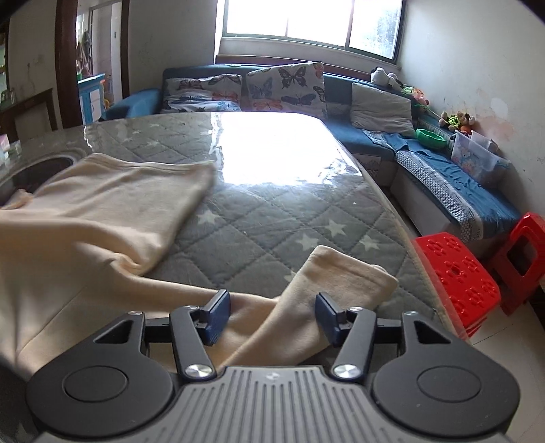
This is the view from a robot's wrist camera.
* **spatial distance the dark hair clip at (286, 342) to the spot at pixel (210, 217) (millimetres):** No dark hair clip in this image.
* **real distance the spot at pixel (253, 33) to the grey quilted star cover at (259, 217) (millimetres):** 2837
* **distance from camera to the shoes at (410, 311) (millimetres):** Not in the image.
